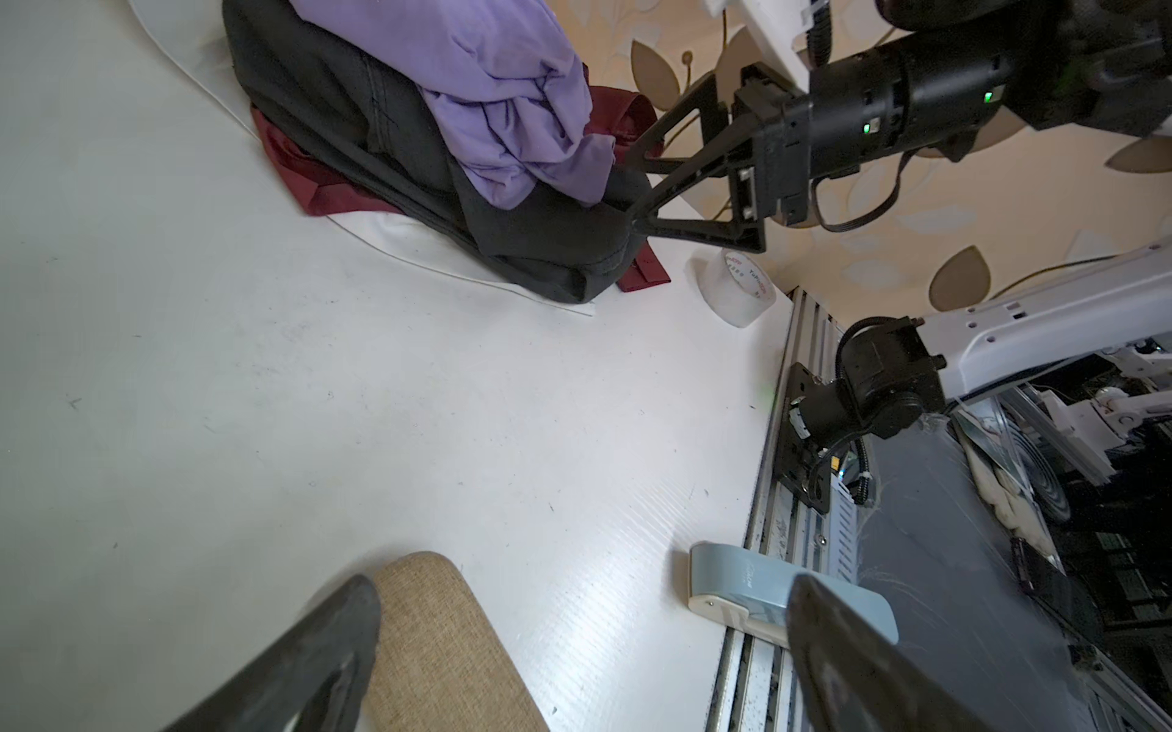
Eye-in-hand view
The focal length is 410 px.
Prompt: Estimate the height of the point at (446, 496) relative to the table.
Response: 0.0 cm

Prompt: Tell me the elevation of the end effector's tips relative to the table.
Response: 17.9 cm

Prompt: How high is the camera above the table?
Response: 27.3 cm

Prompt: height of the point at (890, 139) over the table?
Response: 24.8 cm

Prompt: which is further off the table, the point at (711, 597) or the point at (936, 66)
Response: The point at (936, 66)

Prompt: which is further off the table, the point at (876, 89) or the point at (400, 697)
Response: The point at (876, 89)

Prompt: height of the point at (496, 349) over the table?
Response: 0.0 cm

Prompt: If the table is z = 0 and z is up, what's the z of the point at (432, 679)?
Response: 3.7 cm

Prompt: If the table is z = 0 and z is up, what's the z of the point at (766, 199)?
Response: 20.0 cm

